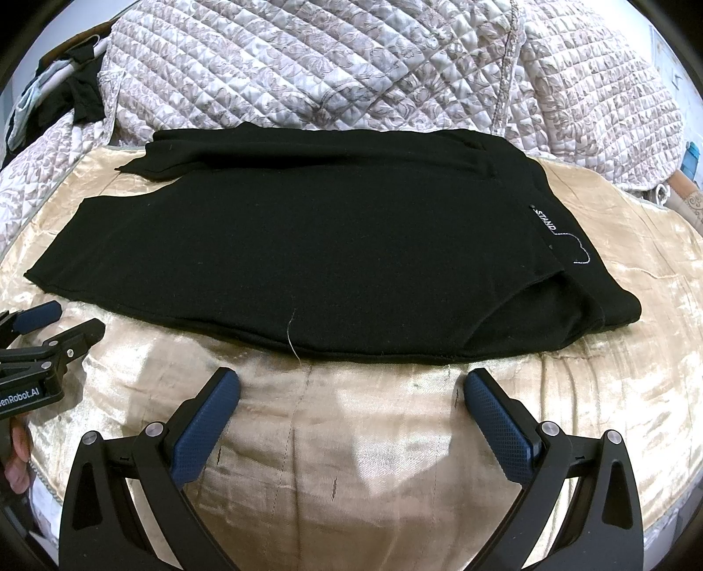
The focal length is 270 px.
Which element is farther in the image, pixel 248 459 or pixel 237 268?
pixel 237 268

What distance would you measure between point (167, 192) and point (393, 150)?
0.236 m

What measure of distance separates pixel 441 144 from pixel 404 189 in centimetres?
14.4

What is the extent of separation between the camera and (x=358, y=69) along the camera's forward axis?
0.293 meters

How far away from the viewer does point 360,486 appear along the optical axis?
0.253 ft

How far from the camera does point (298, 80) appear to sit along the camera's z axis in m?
0.317

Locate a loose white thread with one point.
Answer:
(289, 338)

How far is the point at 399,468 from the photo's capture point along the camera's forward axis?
0.082 m

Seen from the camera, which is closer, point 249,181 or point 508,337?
point 508,337

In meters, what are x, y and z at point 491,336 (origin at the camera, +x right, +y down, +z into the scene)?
(0.063, 0.019, 0.108)

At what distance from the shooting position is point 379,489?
0.251ft

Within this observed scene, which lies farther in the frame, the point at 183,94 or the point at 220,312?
the point at 183,94

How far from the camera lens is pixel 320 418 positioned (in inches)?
3.73

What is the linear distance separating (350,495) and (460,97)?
1.625 feet

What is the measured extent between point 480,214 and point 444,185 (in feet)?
0.151

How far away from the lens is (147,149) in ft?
1.069

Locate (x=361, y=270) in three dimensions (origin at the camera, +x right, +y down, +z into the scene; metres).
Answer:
(0.006, -0.012, 0.136)

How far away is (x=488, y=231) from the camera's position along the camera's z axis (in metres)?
0.160
